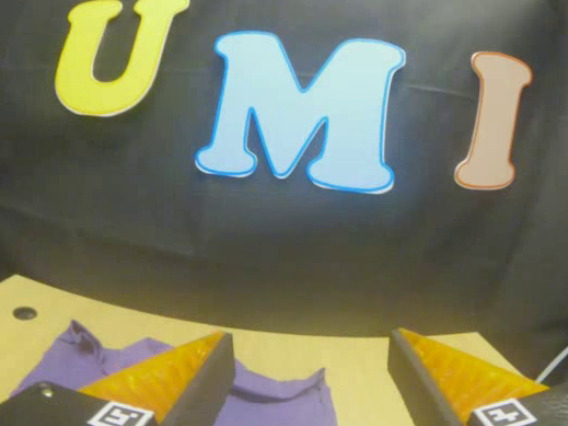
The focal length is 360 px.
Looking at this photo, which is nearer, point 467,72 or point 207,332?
point 467,72

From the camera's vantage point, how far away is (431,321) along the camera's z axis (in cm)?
62.6

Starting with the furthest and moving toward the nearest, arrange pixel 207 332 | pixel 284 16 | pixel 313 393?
pixel 207 332 → pixel 284 16 → pixel 313 393

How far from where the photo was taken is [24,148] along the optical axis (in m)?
0.599

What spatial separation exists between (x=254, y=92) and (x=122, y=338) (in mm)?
538

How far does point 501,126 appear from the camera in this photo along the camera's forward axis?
52.7 cm

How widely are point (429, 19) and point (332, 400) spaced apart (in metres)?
0.735

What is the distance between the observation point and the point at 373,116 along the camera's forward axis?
0.530m

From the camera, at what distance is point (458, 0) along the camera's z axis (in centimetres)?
48.8

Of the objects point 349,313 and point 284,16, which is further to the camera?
point 349,313

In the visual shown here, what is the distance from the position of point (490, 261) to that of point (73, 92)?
902 mm

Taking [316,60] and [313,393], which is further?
[316,60]

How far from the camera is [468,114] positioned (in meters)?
0.527

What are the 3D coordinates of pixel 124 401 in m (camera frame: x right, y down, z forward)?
(-0.049, 0.065, 0.083)

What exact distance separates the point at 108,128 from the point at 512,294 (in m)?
0.878

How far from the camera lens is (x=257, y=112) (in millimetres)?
552

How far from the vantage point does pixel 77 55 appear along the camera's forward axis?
21.89 inches

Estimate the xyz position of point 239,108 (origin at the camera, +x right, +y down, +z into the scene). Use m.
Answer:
(-0.077, -0.194, 0.556)

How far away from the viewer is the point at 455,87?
1.699 ft

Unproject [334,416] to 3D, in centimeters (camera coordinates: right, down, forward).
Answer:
(6.0, 31.9, 40.3)

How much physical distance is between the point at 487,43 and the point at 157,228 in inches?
28.80

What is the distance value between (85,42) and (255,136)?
1.427 ft

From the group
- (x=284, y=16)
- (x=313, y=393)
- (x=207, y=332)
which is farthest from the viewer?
(x=207, y=332)
